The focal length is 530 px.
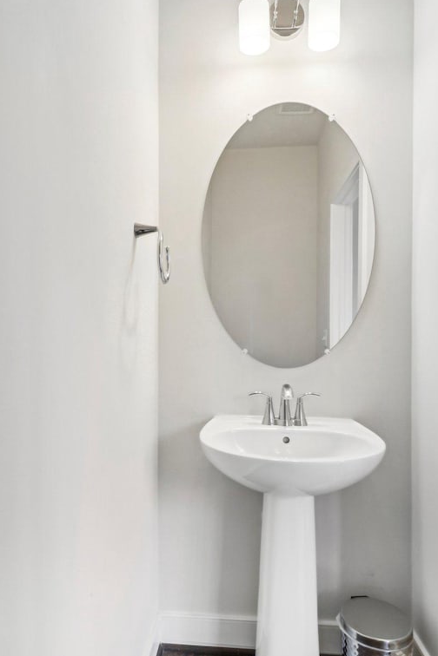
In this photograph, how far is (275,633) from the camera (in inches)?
59.5

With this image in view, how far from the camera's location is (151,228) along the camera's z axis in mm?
1436

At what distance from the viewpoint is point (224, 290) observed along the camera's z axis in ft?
6.01

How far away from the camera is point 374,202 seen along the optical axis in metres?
1.77

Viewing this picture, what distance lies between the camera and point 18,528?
74cm

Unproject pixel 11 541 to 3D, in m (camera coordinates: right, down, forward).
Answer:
(-0.28, 0.29, 0.73)

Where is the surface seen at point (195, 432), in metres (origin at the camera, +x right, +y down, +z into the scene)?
(-0.08, 0.36, 1.84)

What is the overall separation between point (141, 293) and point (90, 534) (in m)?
0.71

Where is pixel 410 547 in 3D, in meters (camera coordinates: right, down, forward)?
(0.63, 0.72, 1.78)

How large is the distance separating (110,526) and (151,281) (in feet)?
2.54

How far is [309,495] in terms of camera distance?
1453 millimetres

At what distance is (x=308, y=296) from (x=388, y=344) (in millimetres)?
308

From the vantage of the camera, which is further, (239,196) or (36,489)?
(239,196)

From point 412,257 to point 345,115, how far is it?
534 mm

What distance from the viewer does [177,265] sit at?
6.04ft

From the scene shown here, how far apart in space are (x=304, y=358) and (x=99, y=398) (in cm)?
87

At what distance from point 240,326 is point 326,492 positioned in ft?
2.08

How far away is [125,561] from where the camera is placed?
1.35 m

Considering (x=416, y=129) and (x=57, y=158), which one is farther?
(x=416, y=129)

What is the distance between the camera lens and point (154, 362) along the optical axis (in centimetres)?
176
